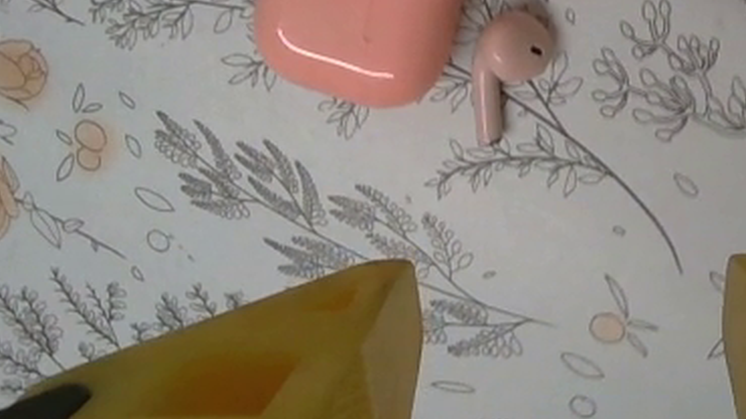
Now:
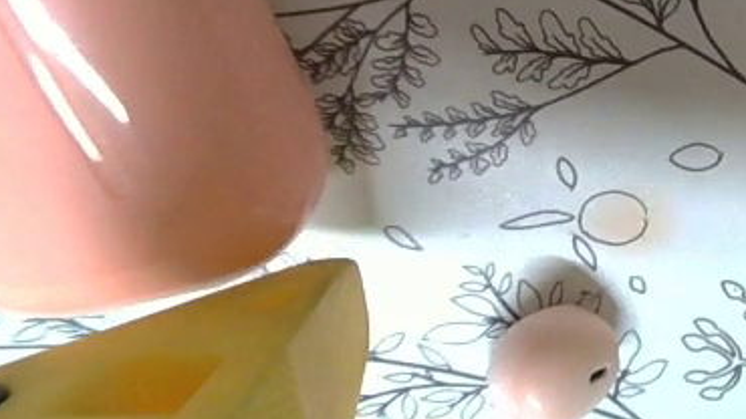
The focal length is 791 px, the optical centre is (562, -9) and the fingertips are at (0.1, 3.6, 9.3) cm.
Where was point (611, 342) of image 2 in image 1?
[550, 47]
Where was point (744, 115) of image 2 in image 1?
out of view
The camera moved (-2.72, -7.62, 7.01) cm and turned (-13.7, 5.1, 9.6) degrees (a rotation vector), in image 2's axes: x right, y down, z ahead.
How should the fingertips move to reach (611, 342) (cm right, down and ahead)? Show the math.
Match in image 1: (550, 47)
Lens distortion: small
Without the rotation = (550, 47) rotated by (13.7, -5.1, -9.6) degrees = (472, -136)
Disparity in y = -136 - 342 = -478 px
Pixels from centre = -136 - (-9) = -127 px
Depth = (focal length · move down - pixels from centre · move ahead) / disparity = (791 · (-7.62) - (-127) · 7.01) / (-478) = (-6027.42 - (-890.27)) / (-478) = -5137.15 / (-478) = 10.7 cm
Right of the camera = (x - centre x) · depth / focal length = (611 - 562) · 10.7 / 791 = 0.7 cm
Down from the camera = (y - centre y) · depth / focal length = (342 - (-9)) · 10.7 / 791 = 4.7 cm
Offset = (right, down, depth) - fingertips = (0.7, 4.7, 10.7) - (0.1, 3.6, 9.3) = (0.6, 1.1, 1.4) cm
Would the fingertips close on that exact spot? maybe
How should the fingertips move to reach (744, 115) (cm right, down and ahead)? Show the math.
Match in image 1: out of view, so can't triangulate
Estimated depth ≈ 9.6 cm
Right of the camera = (x - centre x) · depth / focal length = (744 - 562) · 9.6 / 791 = 2.2 cm
Down from the camera = (y - centre y) · depth / focal length = (115 - (-9)) · 9.6 / 791 = 1.5 cm
Offset = (right, down, depth) - fingertips = (2.2, 1.5, 9.6) - (0.1, 3.6, 9.3) = (2.1, -2.1, 0.3) cm
Would the fingertips close on that exact spot? maybe
